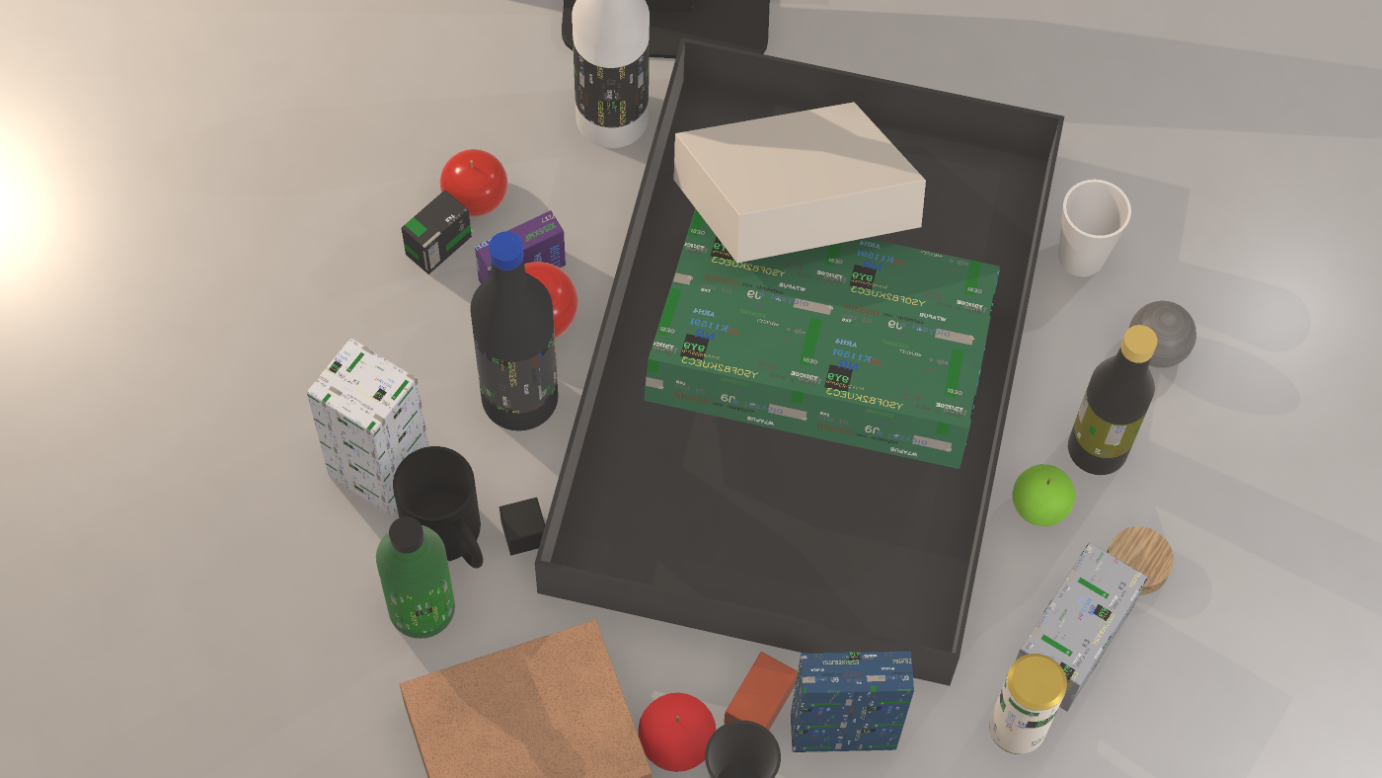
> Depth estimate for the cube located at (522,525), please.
2.37 m
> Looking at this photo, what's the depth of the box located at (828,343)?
2.39 m
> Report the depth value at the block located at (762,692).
2.30 m
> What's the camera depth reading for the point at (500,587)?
2.38 m
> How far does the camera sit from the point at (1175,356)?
2.46 m
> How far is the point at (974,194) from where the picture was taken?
2.58 m
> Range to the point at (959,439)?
2.35 m
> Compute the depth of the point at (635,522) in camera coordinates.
2.41 m
